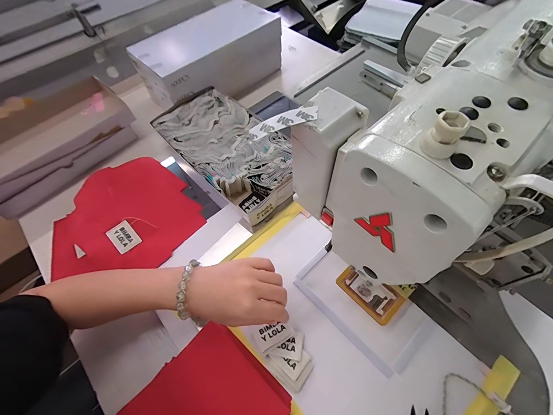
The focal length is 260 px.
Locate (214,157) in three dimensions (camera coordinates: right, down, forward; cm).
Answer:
(-11.2, -9.1, 47.1)

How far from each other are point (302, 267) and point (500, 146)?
28.1 centimetres

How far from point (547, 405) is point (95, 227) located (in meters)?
0.64

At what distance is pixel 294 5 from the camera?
1190 millimetres

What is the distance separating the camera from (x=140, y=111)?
55.6cm

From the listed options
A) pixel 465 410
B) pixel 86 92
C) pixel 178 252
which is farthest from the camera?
pixel 86 92

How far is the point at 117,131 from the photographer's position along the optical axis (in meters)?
0.53

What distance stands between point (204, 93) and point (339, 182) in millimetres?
472

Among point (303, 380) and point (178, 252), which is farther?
point (178, 252)

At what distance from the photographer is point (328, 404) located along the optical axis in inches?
12.38

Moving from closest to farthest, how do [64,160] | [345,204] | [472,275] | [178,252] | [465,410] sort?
1. [345,204]
2. [465,410]
3. [472,275]
4. [178,252]
5. [64,160]

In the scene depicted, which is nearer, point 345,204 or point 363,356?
point 345,204

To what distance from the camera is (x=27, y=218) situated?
19.28 inches

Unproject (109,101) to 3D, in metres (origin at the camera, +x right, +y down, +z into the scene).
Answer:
(-0.378, -0.240, 0.595)

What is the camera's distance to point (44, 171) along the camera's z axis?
47.4 centimetres

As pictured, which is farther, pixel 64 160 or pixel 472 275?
pixel 64 160

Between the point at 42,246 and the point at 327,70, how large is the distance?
707 millimetres

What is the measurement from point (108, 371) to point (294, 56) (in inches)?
31.44

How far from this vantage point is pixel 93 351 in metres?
0.35

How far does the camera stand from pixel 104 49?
0.88 meters

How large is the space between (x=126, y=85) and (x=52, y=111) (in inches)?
7.21

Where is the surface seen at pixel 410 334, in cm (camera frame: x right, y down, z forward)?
(17.5, 16.5, 34.1)

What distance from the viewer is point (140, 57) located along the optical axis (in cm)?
53.7
